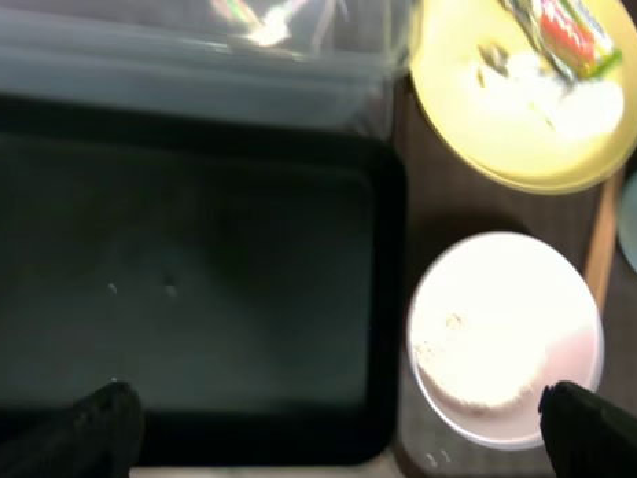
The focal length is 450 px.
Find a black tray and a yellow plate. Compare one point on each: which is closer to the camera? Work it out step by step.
Black tray: at (136, 246), depth ≈ 26.8 cm
Yellow plate: at (496, 132), depth ≈ 31.8 cm
Depths: 26.8 < 31.8
Closer to the camera: black tray
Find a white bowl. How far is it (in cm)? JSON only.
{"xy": [503, 272], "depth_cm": 29.6}
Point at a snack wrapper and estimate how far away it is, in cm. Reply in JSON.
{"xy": [566, 33], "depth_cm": 32.9}
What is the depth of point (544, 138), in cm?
32.5
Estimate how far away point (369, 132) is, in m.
0.299
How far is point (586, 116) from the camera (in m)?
0.306
